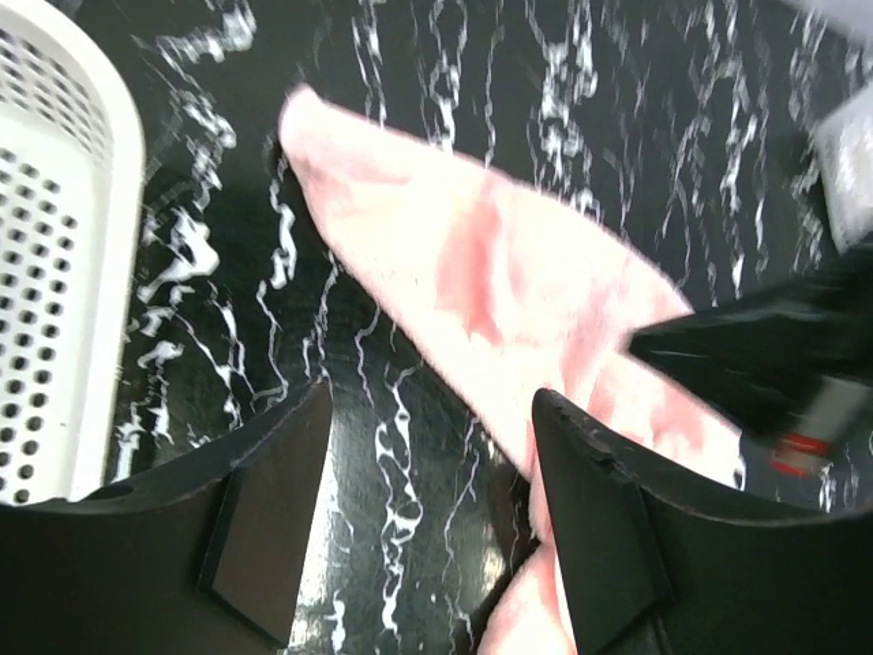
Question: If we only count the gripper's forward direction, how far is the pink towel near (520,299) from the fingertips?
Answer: ~7.9 inches.

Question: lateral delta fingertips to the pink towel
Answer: Right by 2.5 inches.

